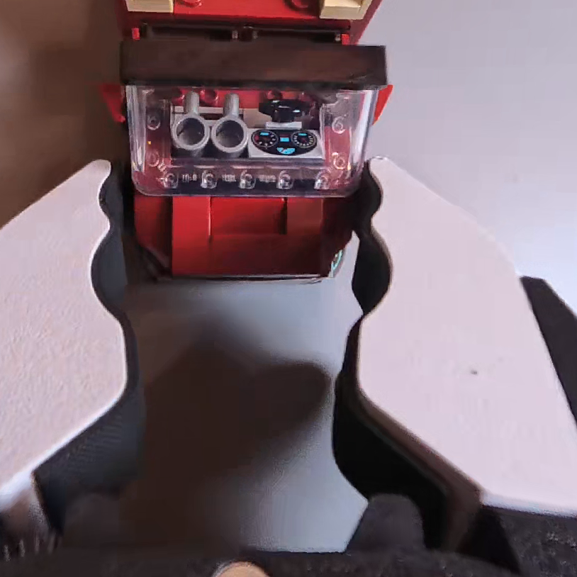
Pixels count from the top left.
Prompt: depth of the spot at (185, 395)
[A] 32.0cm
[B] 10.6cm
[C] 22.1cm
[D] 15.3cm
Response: [D] 15.3cm

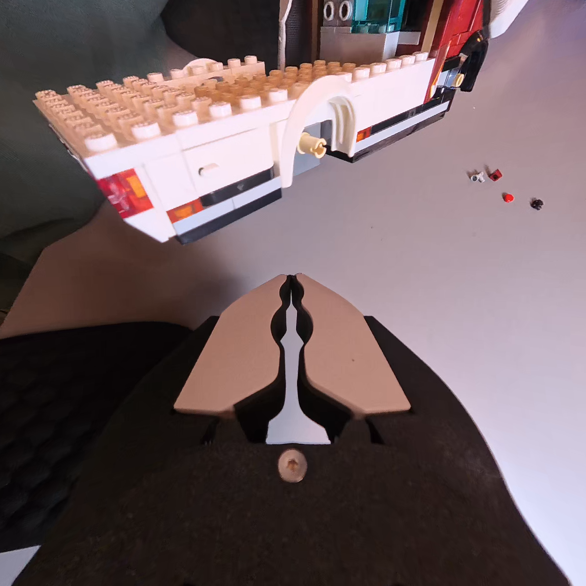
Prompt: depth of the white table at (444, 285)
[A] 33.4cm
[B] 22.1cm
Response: [B] 22.1cm

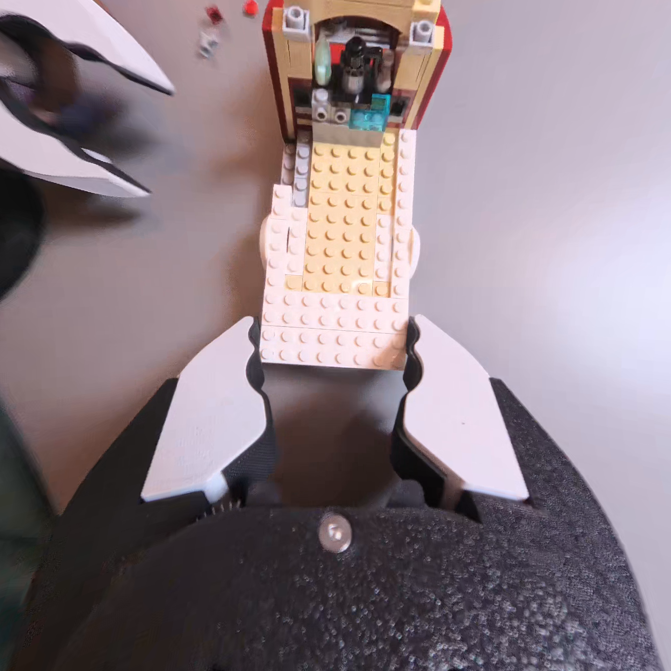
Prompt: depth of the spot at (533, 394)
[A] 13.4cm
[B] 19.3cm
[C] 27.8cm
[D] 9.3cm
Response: [A] 13.4cm

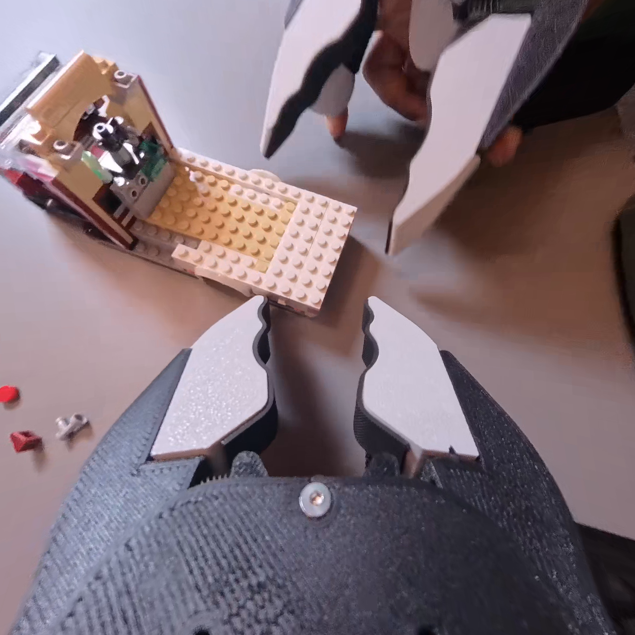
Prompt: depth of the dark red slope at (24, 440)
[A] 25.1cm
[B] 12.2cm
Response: [B] 12.2cm

